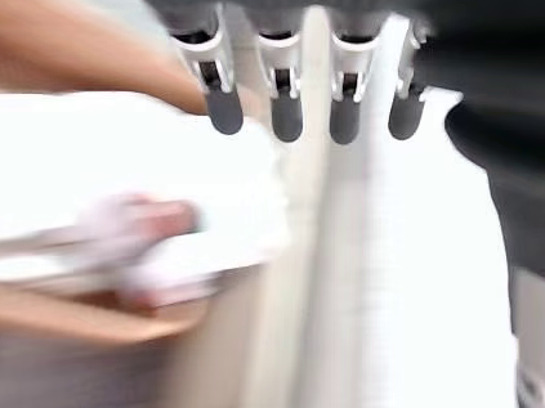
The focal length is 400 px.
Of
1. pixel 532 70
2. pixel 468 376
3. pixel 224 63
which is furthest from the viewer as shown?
pixel 468 376

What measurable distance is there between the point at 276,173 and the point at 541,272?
0.44 meters

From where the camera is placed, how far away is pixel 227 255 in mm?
418

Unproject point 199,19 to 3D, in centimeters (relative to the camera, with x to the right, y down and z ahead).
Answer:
(-1.6, -4.1, 10.0)

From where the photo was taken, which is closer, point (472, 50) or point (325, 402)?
point (472, 50)

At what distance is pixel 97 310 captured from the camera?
45.2cm

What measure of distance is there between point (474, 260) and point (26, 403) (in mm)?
598

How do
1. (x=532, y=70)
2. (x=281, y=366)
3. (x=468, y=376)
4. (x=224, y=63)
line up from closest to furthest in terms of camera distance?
(x=532, y=70) < (x=224, y=63) < (x=468, y=376) < (x=281, y=366)

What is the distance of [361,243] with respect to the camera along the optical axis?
438 mm

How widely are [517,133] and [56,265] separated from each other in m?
0.45

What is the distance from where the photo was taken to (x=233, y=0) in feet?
0.25

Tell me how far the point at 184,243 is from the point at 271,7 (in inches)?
13.77

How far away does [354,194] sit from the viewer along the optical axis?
18.80 inches

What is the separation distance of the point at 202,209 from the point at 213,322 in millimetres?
134

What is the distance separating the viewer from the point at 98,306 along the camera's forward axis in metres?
0.46

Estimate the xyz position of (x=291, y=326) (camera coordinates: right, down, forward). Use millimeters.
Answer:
(22, 144, 460)

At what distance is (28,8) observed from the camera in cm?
45.1

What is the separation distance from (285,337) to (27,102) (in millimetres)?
360

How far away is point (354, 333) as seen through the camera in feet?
1.29

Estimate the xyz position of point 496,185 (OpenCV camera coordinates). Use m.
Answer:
(0.064, -0.006, 0.109)

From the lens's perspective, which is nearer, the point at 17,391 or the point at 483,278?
the point at 483,278

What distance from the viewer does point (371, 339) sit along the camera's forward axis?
0.38 meters

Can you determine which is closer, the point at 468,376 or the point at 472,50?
the point at 472,50
